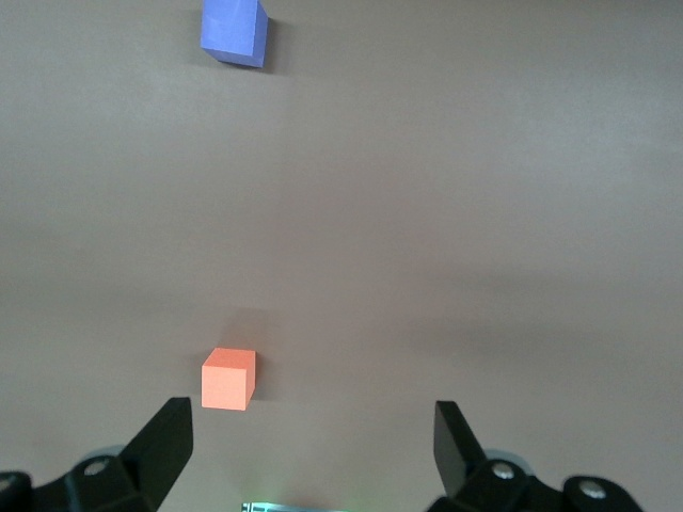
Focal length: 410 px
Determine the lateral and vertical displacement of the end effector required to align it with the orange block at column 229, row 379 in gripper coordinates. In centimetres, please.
14.1 left; 15.0 down

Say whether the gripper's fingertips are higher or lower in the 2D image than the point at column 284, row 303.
lower

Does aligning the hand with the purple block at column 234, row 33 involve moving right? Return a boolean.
false

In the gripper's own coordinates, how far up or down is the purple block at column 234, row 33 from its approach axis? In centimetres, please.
27.5 up

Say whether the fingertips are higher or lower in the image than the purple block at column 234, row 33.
lower

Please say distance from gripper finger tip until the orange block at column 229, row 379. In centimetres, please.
43.4

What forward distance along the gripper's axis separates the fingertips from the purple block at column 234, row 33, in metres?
0.331

